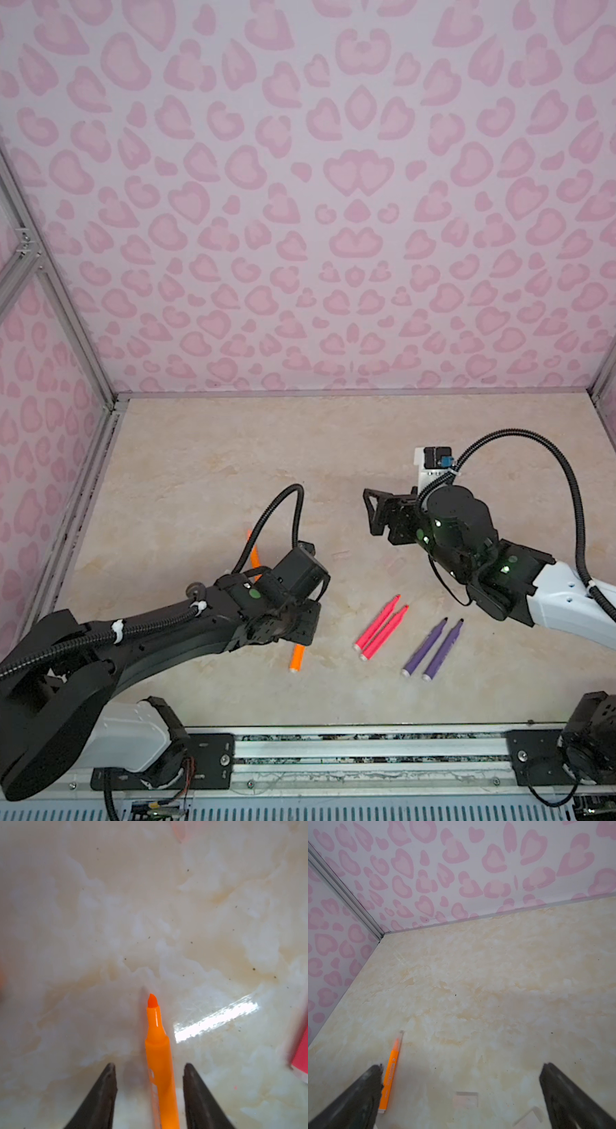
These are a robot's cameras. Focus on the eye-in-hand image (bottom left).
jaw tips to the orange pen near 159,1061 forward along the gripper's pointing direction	9 millimetres
